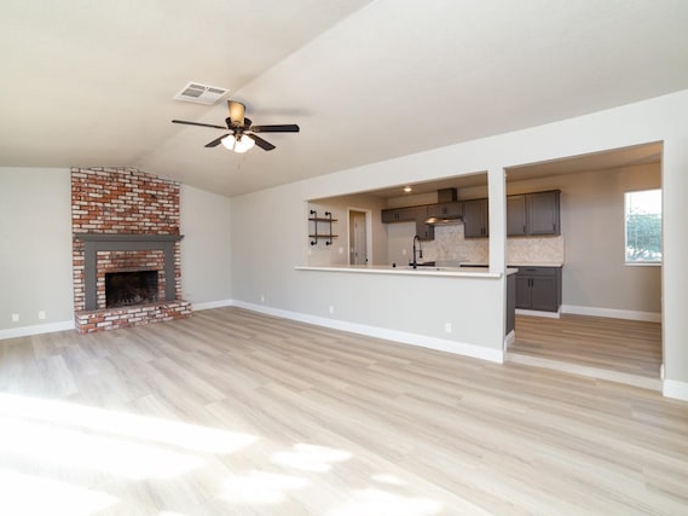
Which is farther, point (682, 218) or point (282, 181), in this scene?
point (282, 181)

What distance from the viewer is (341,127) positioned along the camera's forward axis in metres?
3.92

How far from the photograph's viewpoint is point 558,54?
97.6 inches

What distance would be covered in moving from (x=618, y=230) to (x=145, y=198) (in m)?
8.42

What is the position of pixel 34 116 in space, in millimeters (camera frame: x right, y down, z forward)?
(-3249, -1482, 3352)

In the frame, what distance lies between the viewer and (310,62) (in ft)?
9.38

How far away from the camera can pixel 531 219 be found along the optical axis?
616cm

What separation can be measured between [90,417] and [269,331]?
2.83m

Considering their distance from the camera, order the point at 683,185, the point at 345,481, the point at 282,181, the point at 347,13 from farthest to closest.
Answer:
the point at 282,181 → the point at 683,185 → the point at 347,13 → the point at 345,481

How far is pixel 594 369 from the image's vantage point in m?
3.42

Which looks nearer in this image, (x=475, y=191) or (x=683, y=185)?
(x=683, y=185)

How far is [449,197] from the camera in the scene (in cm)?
687

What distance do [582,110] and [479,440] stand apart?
117 inches

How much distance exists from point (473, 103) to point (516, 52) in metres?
0.68

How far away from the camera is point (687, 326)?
2.82 metres

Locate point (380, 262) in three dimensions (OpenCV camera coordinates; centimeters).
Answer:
(86, 12, 810)

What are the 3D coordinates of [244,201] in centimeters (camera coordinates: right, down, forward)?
(-220, -125, 726)

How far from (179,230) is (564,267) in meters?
7.49

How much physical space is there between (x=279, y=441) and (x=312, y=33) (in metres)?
2.99

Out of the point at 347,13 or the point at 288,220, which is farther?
the point at 288,220

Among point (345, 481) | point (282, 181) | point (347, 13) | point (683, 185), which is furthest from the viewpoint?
point (282, 181)

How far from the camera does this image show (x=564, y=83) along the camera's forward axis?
2.78 metres

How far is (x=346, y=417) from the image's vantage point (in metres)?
2.61
